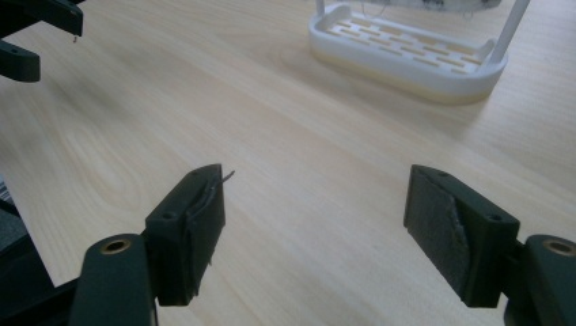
greater camera distance (the spot at pixel (352,241), the spot at pixel (257,154)) = the spot at pixel (257,154)
range to the spot at pixel (343,67) = 26.8 cm
the spot at pixel (527,170)/the spot at pixel (488,46) farther from lens = the spot at pixel (488,46)
the spot at pixel (226,127) observed depth = 24.3 cm
